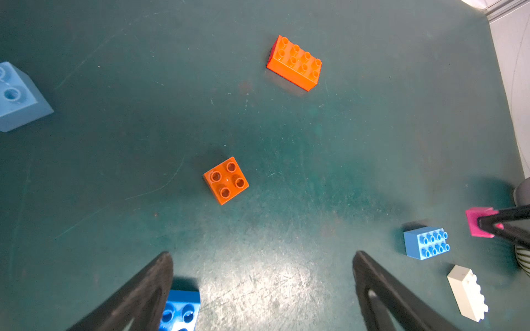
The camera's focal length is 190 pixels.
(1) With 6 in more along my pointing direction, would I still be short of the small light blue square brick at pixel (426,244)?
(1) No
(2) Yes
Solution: 1
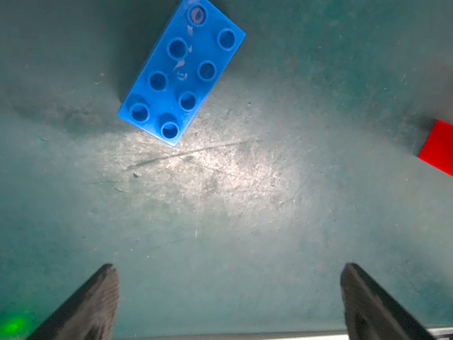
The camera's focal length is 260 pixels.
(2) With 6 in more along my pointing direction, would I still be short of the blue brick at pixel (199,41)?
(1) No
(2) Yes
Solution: 1
